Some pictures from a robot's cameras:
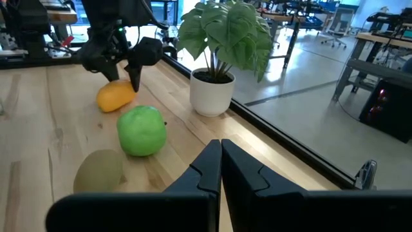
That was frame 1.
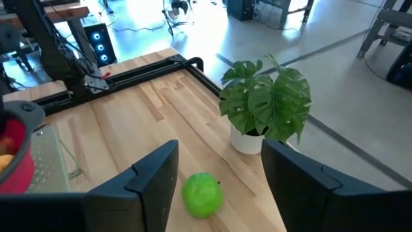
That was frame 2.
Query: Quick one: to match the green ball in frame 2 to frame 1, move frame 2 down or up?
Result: Up
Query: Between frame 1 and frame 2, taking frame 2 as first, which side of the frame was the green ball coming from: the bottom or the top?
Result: The bottom
